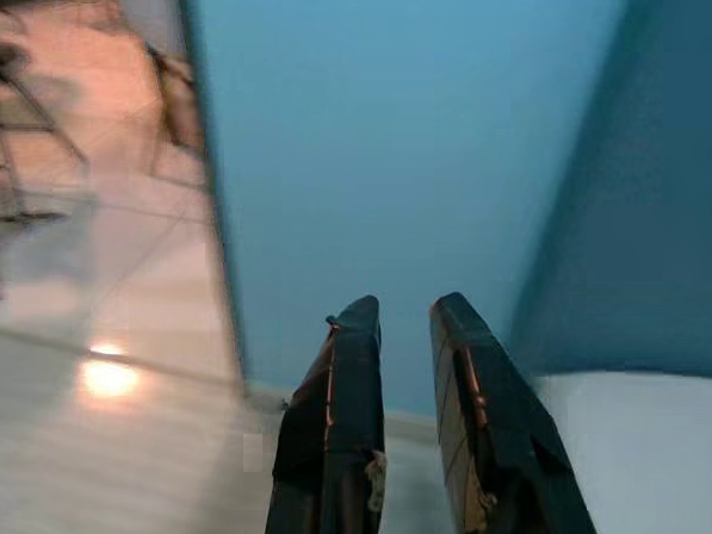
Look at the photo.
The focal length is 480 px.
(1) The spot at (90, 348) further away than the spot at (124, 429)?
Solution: yes
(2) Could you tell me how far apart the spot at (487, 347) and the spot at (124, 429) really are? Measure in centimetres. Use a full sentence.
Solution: The actual distance between the spot at (487, 347) and the spot at (124, 429) is close to 96.0 cm.
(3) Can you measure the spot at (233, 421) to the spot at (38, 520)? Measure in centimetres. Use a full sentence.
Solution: The real-world distance between the spot at (233, 421) and the spot at (38, 520) is approximately 33.1 cm.
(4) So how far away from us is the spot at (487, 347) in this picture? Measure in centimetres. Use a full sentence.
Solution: The estimated depth of the spot at (487, 347) from the camera is 8.0 cm.
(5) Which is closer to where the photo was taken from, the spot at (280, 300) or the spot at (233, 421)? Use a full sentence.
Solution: When the spot at (280, 300) and the spot at (233, 421) are compared by distance to the camera, the closer is the spot at (280, 300).
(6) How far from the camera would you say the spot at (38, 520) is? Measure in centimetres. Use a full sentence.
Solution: The distance from the camera to the spot at (38, 520) comes out to 79.7 cm.
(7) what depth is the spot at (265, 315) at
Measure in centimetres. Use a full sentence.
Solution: From the viewpoint of this photo, the spot at (265, 315) is 79.6 cm away.
